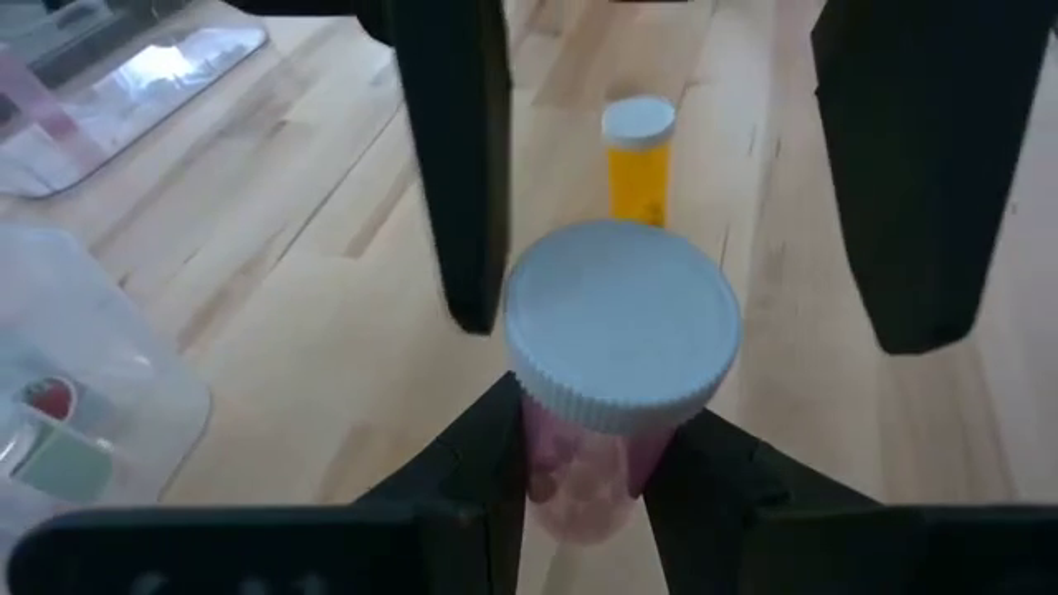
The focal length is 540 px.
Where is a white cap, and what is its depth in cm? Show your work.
Position in the image: (622, 323)
Edges: (506, 327), (739, 327)
Size in pixels = 739 - 506 = 233 px
Real size: about 2.5 cm
Depth = focal length * real size / size in pixels = 540 * 2.5 / 233 = 5.8 cm
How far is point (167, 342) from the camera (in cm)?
24.5
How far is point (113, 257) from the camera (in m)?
0.29
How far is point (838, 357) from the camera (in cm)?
18.9
